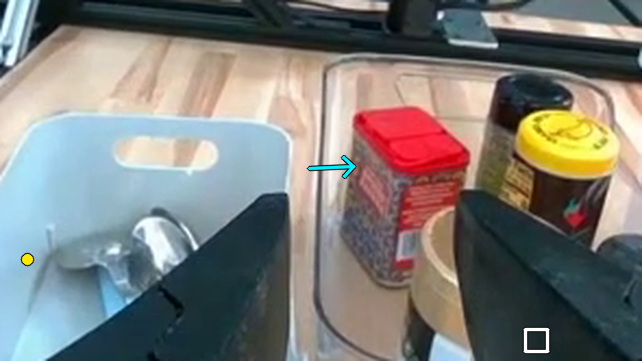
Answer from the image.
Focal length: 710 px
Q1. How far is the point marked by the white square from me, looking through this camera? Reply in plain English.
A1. In camera coordinates, the point marked by the white square has a depth of 86 millimeters.

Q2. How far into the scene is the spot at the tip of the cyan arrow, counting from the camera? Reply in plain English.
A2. The distance between the lens and the spot at the tip of the cyan arrow is 419 millimeters.

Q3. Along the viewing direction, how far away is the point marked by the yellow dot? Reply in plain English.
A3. The point marked by the yellow dot sits 367 millimeters from the camera.

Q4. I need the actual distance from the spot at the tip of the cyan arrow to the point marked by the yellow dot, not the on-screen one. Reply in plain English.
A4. A string stretched from the spot at the tip of the cyan arrow to the point marked by the yellow dot would measure 183 millimeters.

